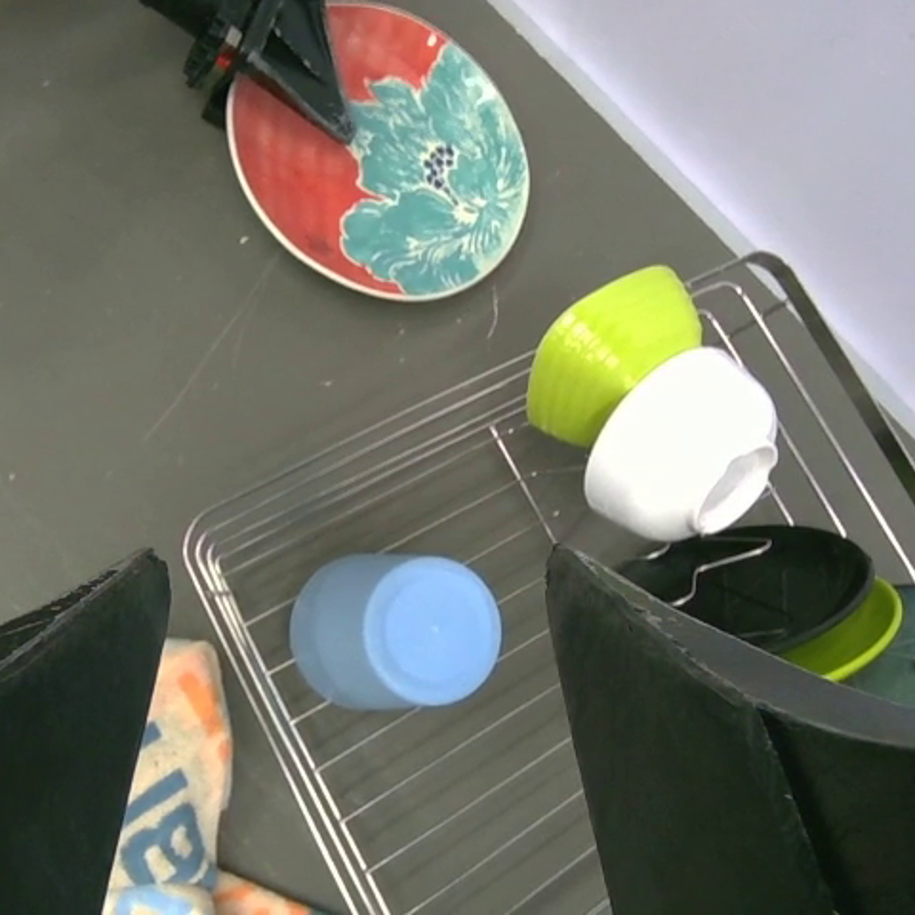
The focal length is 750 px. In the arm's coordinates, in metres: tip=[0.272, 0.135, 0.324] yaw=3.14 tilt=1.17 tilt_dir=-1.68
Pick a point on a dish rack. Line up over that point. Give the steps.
Dish rack: at (441, 809)
Spot straight below the gripper: (236, 643)
Error right in the image ≈ 0.124 m
Error up in the image ≈ -0.094 m
Image right, in the arm's axes = (cos(yaw), sin(yaw)) = (cos(3.14), sin(3.14)) = (-1.000, 0.002)
Image up, in the arm's axes = (-sin(yaw), cos(yaw)) = (-0.002, -1.000)
Move = error right × image right + error up × image up = 0.124 × (-1.000, 0.002) + (-0.094) × (-0.002, -1.000) = (-0.124, 0.094) m
Goal = tip + move = (0.272, 0.135) + (-0.124, 0.094) = (0.148, 0.229) m
Length of the move = √((-0.124)² + 0.094²) = 0.156 m
Already lined up (within 0.02 m)? 0.156 ≥ 0.02, so no
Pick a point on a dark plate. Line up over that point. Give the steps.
Dark plate: at (771, 586)
Spot straight below the gripper: (236, 643)
Error right in the image ≈ 0.276 m
Error up in the image ≈ 0.027 m
Image right, in the arm's axes = (cos(yaw), sin(yaw)) = (cos(3.14), sin(3.14)) = (-1.000, 0.002)
Image up, in the arm's axes = (-sin(yaw), cos(yaw)) = (-0.002, -1.000)
Move = error right × image right + error up × image up = 0.276 × (-1.000, 0.002) + 0.027 × (-0.002, -1.000) = (-0.276, -0.026) m
Goal = tip + move = (0.272, 0.135) + (-0.276, -0.026) = (-0.004, 0.109) m
Length of the move = √((-0.276)² + (-0.026)²) = 0.277 m
Already lined up (within 0.02 m)? 0.277 ≥ 0.02, so no
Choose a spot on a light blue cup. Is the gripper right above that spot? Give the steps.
Light blue cup: at (389, 630)
Spot straight below the gripper: (236, 643)
Error right in the image ≈ 0.049 m
Error up in the image ≈ -0.002 m
Image right, in the arm's axes = (cos(yaw), sin(yaw)) = (cos(3.14), sin(3.14)) = (-1.000, 0.002)
Image up, in the arm's axes = (-sin(yaw), cos(yaw)) = (-0.002, -1.000)
Move = error right × image right + error up × image up = 0.049 × (-1.000, 0.002) + (-0.002) × (-0.002, -1.000) = (-0.049, 0.002) m
Goal = tip + move = (0.272, 0.135) + (-0.049, 0.002) = (0.223, 0.137) m
Length of the move = √((-0.049)² + 0.002²) = 0.049 m
Lined up (within 0.02 m)? 0.049 ≥ 0.02, so no
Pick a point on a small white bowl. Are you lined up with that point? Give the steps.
Small white bowl: at (683, 458)
Spot straight below the gripper: (236, 643)
Error right in the image ≈ 0.200 m
Error up in the image ≈ 0.083 m
Image right, in the arm's axes = (cos(yaw), sin(yaw)) = (cos(3.14), sin(3.14)) = (-1.000, 0.002)
Image up, in the arm's axes = (-sin(yaw), cos(yaw)) = (-0.002, -1.000)
Move = error right × image right + error up × image up = 0.200 × (-1.000, 0.002) + 0.083 × (-0.002, -1.000) = (-0.200, -0.083) m
Goal = tip + move = (0.272, 0.135) + (-0.200, -0.083) = (0.072, 0.052) m
Length of the move = √((-0.200)² + (-0.083)²) = 0.217 m
Lined up (within 0.02 m)? 0.217 ≥ 0.02, so no
